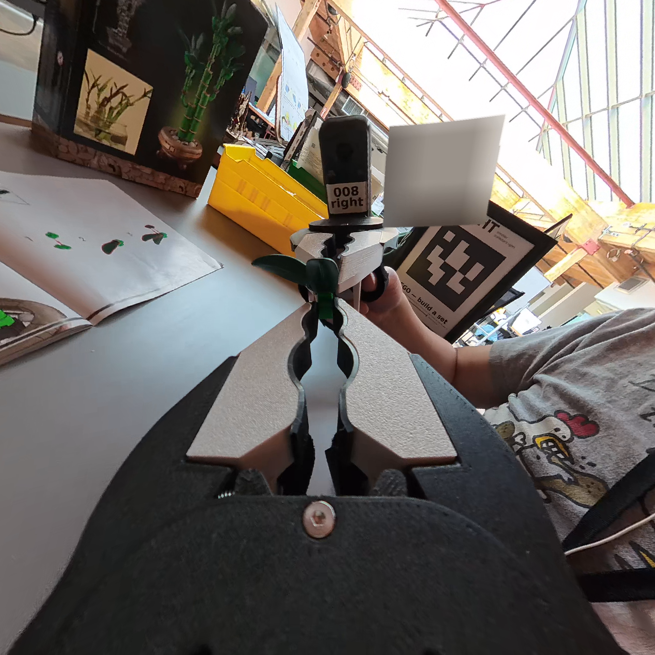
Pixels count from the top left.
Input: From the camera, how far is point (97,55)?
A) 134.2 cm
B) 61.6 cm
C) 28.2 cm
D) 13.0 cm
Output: C
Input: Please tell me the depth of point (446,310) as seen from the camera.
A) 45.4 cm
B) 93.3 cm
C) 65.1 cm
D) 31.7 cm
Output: C
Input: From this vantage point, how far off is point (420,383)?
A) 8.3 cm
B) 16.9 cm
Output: A
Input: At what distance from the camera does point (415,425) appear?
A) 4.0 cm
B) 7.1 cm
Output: B
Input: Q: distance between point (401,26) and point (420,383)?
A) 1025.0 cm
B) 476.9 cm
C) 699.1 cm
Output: C
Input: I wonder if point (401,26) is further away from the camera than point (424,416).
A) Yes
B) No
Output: A
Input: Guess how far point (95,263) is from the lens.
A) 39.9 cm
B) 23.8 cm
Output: B
